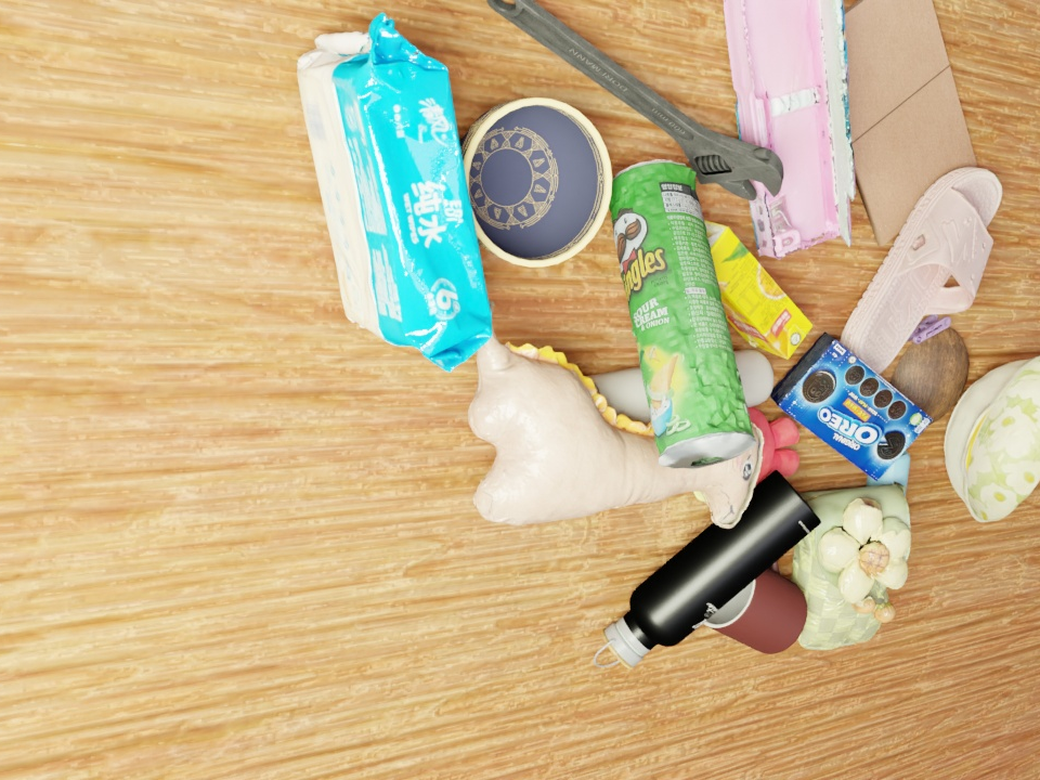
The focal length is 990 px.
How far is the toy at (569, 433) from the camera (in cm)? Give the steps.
Edge pixels: (466, 414), (737, 522)
Actual size across the line of sight ~ 21.6 cm
Size in the image = sqrt((737 - 466)**2 + (522 - 414)**2) = 292 px
Depth = focal length * actual size / size in the image = 990 * 21.6 / 292 = 73.2 cm
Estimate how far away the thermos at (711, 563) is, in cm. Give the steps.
Edge pixels: (603, 665), (802, 497)
Actual size across the line of sight ~ 22.8 cm
Size in the image = sqrt((802 - 603)**2 + (665 - 497)**2) = 260 px
Depth = focal length * actual size / size in the image = 990 * 22.8 / 260 = 86.8 cm
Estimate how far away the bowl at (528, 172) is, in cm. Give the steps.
Edge pixels: (537, 98), (537, 267)
Actual size across the line of sight ~ 11.8 cm
Size in the image = 267 - 98 = 169 px
Depth = focal length * actual size / size in the image = 990 * 11.8 / 169 = 69.1 cm
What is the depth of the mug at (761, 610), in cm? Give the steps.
Edge pixels: (734, 639), (798, 586)
Actual size across the line of sight ~ 7.8 cm
Size in the image = sqrt((798 - 734)**2 + (639 - 586)**2) = 83 px
Depth = focal length * actual size / size in the image = 990 * 7.8 / 83 = 93.0 cm
